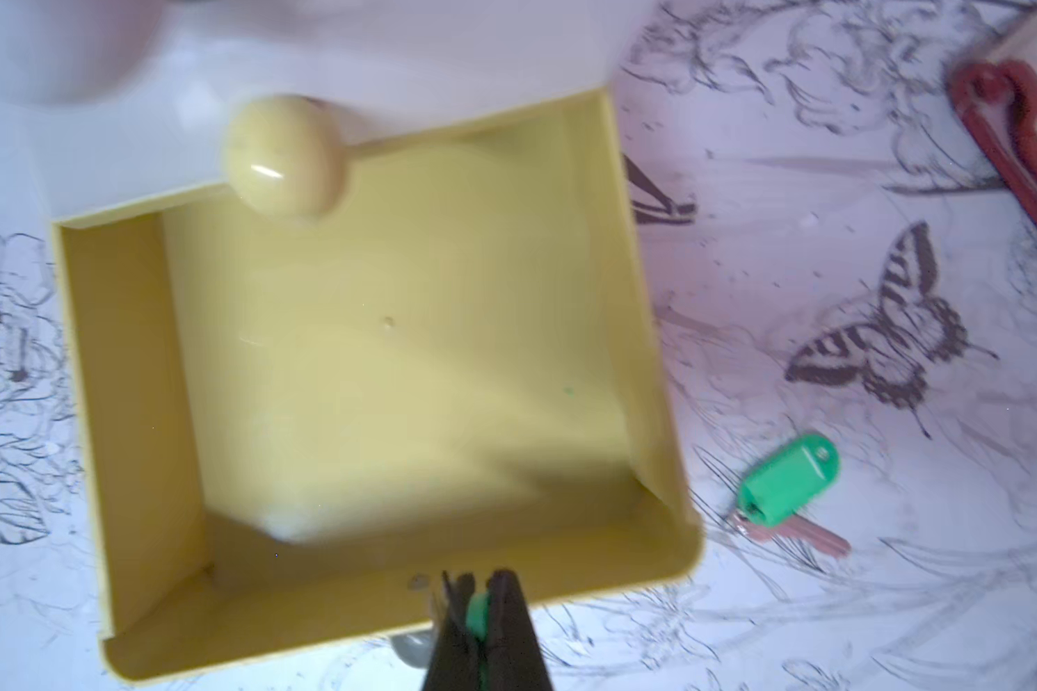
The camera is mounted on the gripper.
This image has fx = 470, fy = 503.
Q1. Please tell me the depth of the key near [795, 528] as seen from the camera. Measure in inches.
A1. 8.0

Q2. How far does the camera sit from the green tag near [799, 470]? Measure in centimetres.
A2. 20.4

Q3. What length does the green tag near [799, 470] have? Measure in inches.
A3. 1.9

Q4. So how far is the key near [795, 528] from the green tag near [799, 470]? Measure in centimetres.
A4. 2.4

